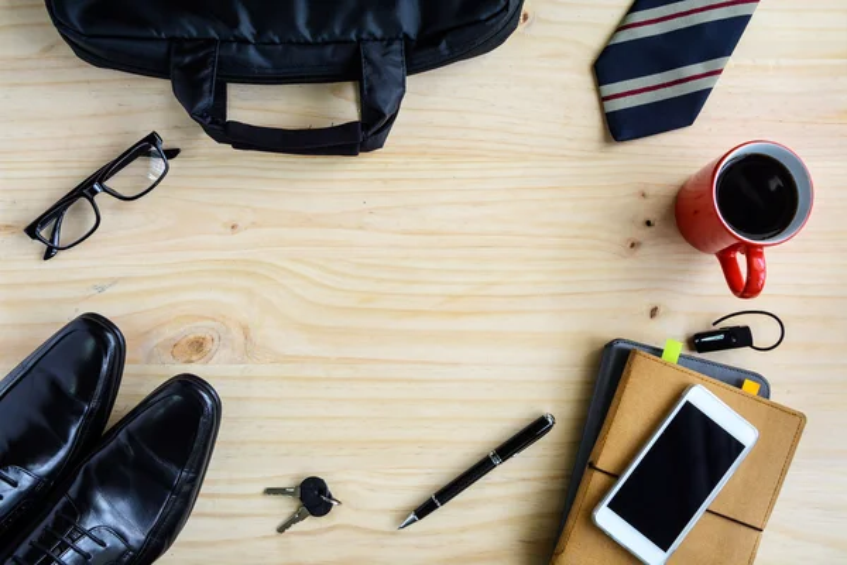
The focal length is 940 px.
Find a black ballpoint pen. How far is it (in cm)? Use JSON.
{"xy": [483, 468], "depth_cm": 69.7}
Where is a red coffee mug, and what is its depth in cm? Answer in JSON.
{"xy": [727, 216], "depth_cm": 65.9}
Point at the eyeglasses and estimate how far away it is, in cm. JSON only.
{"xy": [107, 181], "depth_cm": 70.5}
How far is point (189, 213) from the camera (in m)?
0.700
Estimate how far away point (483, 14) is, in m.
0.662
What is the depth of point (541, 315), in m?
0.709
